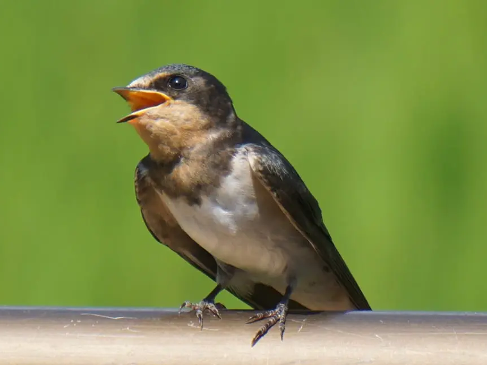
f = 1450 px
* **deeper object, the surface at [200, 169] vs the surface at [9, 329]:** The surface at [200, 169].
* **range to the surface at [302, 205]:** 399 millimeters.
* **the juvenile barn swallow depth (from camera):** 390 millimeters.
